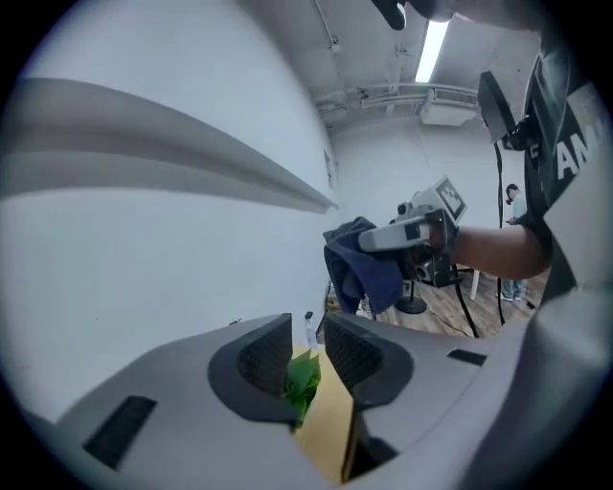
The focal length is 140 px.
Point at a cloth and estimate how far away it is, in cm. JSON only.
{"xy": [358, 273], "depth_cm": 16.6}
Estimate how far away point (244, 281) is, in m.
0.619
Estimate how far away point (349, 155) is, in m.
2.644
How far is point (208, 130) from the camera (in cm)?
31.4
